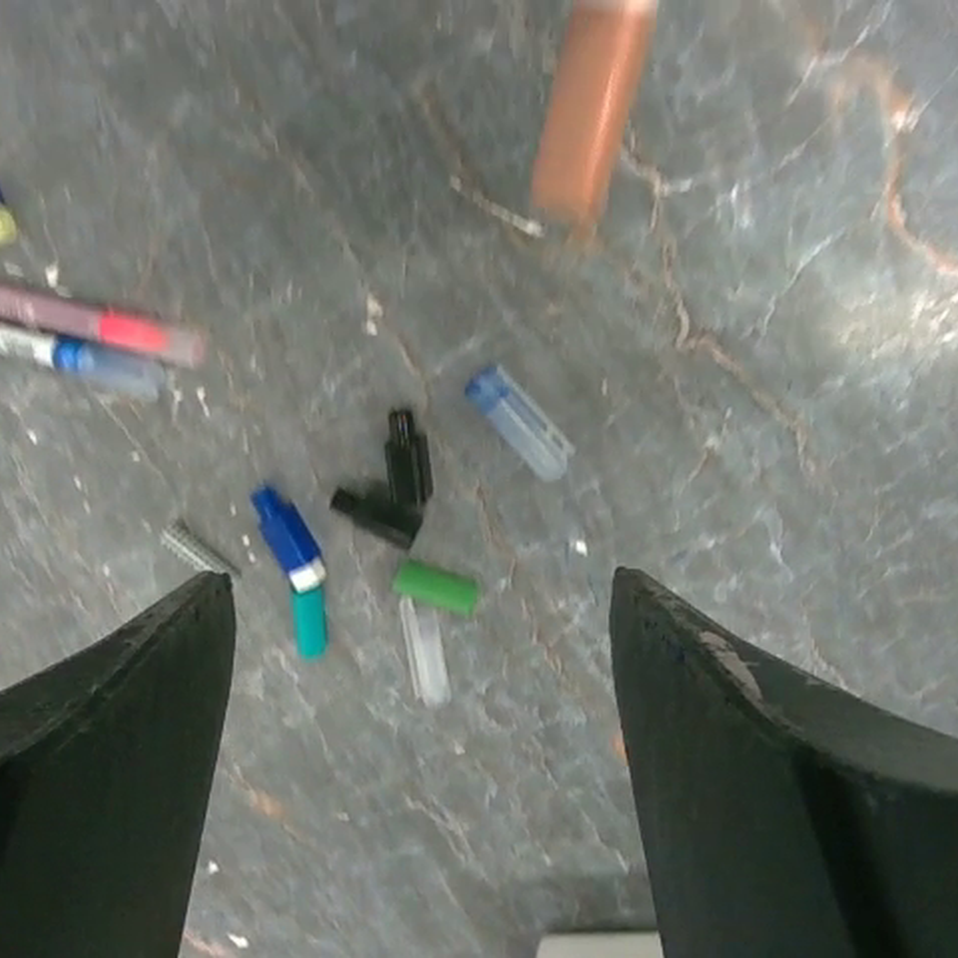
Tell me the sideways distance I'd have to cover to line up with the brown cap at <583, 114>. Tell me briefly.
1.0 in right to line up with the brown cap at <583, 114>.

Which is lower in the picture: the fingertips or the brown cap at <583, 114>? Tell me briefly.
In the picture, the fingertips appear lower than the brown cap at <583, 114>.

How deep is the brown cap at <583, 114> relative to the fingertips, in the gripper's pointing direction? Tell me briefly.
Roughly 1.6 in ahead of the tips.

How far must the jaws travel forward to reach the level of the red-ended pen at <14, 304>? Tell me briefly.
Approximately 7.0 in.

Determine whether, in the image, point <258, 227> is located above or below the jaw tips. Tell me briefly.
Point <258, 227> appears above the jaw tips in the image.

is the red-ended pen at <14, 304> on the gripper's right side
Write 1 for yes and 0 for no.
0

